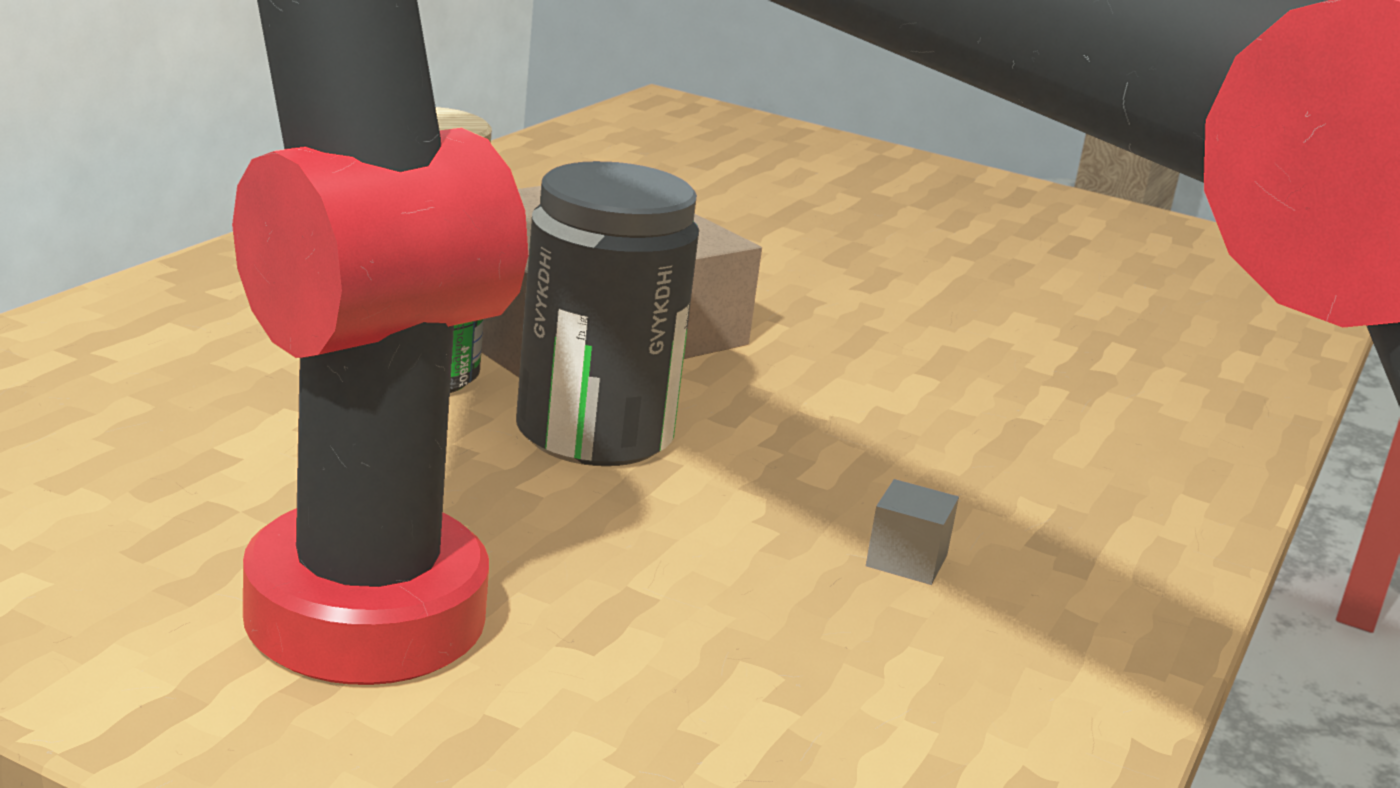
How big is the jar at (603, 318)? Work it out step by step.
Actual span: about 15.4 cm
Edge pixels: (586, 464), (622, 163)
Apparent span = sqrt((622 - 586)^2 + (464 - 163)^2) = 303 px
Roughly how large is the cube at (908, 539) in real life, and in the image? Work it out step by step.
Actual span: about 4.4 cm
Edge pixels: (899, 575), (923, 487)
Apparent span = sqrt((923 - 899)^2 + (575 - 487)^2) = 91 px
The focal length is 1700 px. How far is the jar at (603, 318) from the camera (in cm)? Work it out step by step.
Depth = focal length * actual span / apparent span = 1700 * 15.4 / 303 = 86.4 cm
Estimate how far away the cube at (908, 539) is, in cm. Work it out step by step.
Depth = focal length * actual span / apparent span = 1700 * 4.4 / 91 = 82.2 cm
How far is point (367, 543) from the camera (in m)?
0.666
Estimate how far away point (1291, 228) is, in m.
0.401
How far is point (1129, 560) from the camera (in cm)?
84.3
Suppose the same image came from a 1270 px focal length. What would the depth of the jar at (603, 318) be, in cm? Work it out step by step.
Depth = focal length * actual span / apparent span = 1270 * 15.4 / 303 = 64.5 cm
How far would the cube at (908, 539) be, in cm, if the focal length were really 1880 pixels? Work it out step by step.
Depth = focal length * actual span / apparent span = 1880 * 4.4 / 91 = 90.9 cm
